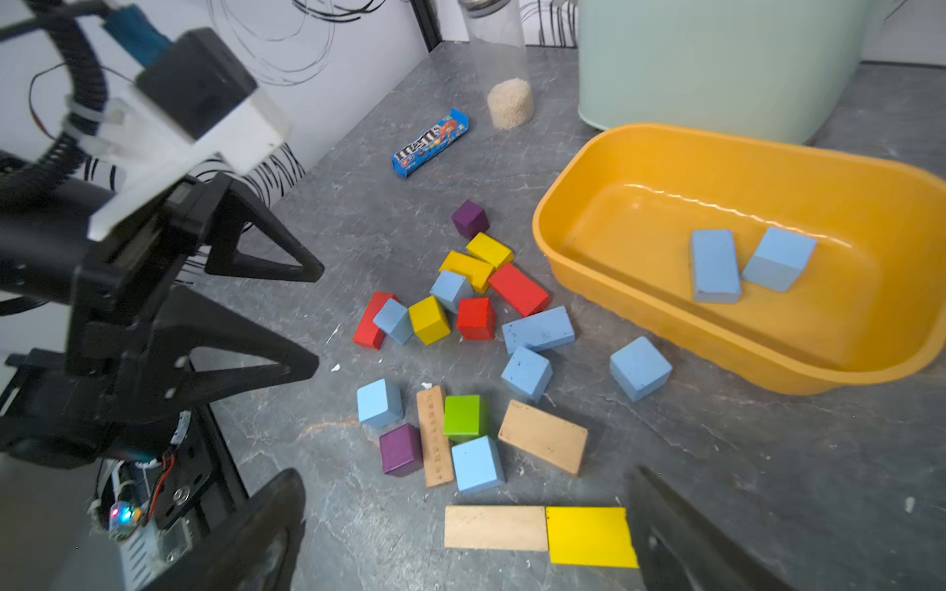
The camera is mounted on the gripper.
the yellow brick offset from fingertips: 3.2 in right, 5.5 in down and 2.6 in forward
gripper advance needed to reach the blue cube: 4.1 in
